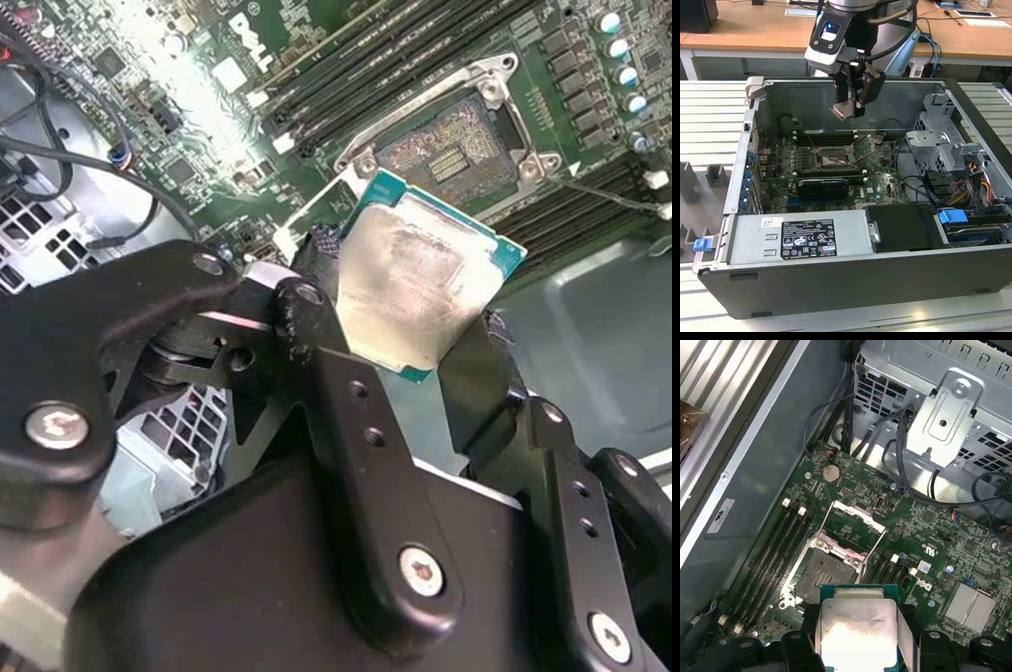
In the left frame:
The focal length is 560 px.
I'm wondering how far the spot at pixel <212, 89> is from the cpu seen at <409, 287>. (Unit: inches)
Answer: 7.3
What's the front-to-back distance from the spot at pixel <17, 525> to the spot at pixel <156, 124>, relative to the camera? (Unit: inches)
Answer: 8.9
is the spot at pixel <563, 87> closer than 4.6 in to the camera
Answer: No.
Please determine whether the spot at pixel <634, 401> is closer to the camera than the cpu seen at <409, 287>.
Answer: No.
Looking at this photo, what's the depth of the spot at pixel <212, 89>? (Unit: inches)
Answer: 10.8
At what distance from the camera does the spot at pixel <525, 498> appear? (Unit: inches)
Answer: 3.7
Guess how far the spot at pixel <20, 334> is from the lens. (Unit: inches)
Answer: 2.8
Judging from the image, how far is the spot at pixel <17, 525> from the spot at pixel <20, 334>? (Unit: inches)
Answer: 0.9
